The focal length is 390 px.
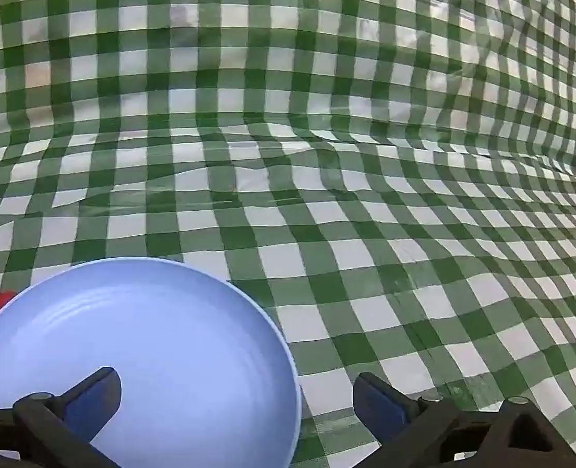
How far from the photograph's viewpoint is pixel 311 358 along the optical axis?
0.249m

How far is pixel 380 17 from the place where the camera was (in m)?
0.505

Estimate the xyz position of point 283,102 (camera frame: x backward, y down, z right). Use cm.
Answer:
(-52.9, -18.6, -0.3)

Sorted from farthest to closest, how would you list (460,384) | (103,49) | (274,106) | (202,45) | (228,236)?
1. (274,106)
2. (202,45)
3. (103,49)
4. (228,236)
5. (460,384)

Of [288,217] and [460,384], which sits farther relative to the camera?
[288,217]

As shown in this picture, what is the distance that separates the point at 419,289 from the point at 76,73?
45.4cm

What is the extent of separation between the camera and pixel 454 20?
544 mm

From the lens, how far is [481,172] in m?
0.562

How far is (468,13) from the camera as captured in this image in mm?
548

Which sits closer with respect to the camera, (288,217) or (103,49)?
(288,217)

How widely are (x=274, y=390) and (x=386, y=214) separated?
25.1 cm

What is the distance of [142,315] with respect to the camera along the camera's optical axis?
0.229 m

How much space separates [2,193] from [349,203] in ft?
1.180

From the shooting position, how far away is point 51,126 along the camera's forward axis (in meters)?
0.421

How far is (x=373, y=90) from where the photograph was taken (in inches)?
21.93

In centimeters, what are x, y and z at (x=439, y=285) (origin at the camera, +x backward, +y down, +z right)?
(-33.0, 4.3, 13.7)

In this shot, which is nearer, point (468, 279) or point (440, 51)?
point (468, 279)

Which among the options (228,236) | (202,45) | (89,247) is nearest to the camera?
(89,247)

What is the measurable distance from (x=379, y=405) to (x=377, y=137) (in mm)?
511

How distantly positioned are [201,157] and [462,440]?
0.387m

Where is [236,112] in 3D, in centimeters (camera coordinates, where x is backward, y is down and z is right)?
(-51.2, -16.7, -6.6)

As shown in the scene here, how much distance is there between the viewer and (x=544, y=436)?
0.210ft
